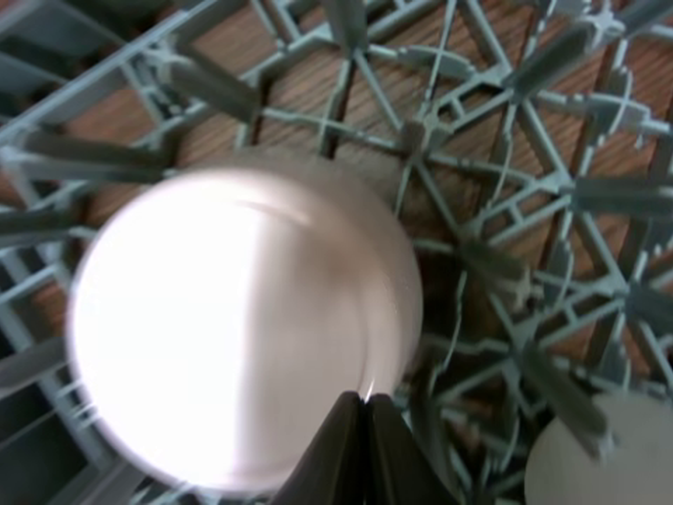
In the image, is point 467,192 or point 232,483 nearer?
point 232,483

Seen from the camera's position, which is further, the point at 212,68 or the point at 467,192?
the point at 467,192

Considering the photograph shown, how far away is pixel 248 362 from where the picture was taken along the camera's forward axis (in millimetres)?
130

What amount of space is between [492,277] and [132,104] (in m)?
0.179

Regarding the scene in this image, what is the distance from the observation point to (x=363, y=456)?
0.251 ft

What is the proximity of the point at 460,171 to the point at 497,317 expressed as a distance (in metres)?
0.068

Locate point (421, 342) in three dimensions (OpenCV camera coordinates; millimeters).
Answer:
(39, 42, 208)

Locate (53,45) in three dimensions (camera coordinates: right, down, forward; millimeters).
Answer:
(-110, -81, 183)

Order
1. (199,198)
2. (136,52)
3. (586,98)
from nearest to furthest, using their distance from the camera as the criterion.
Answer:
1. (199,198)
2. (586,98)
3. (136,52)

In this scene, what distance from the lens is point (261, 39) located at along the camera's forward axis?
205mm

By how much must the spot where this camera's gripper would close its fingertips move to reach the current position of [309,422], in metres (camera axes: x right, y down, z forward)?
(-0.013, 0.014, 0.035)

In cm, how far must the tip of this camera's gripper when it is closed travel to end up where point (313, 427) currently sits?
4.0

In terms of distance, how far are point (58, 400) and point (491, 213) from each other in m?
0.222

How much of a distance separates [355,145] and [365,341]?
0.355ft

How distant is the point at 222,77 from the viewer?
15.1cm

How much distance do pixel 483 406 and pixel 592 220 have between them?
0.098 metres

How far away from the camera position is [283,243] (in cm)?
12.5

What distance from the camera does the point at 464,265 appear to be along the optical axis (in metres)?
0.187

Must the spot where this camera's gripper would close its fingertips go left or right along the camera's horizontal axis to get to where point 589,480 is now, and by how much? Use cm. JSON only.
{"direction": "right", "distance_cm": 8.4}

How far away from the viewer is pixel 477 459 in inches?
8.38

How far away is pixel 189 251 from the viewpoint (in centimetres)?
12.8

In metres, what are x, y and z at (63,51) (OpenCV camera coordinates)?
(-0.111, -0.082, 0.191)

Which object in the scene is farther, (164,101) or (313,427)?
(164,101)

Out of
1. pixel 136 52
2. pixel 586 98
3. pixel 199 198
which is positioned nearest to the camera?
pixel 199 198

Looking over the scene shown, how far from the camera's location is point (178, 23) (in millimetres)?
197

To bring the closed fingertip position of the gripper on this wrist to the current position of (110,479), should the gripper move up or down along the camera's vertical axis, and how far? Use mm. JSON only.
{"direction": "down", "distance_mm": 44}

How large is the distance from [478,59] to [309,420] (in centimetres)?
16.2
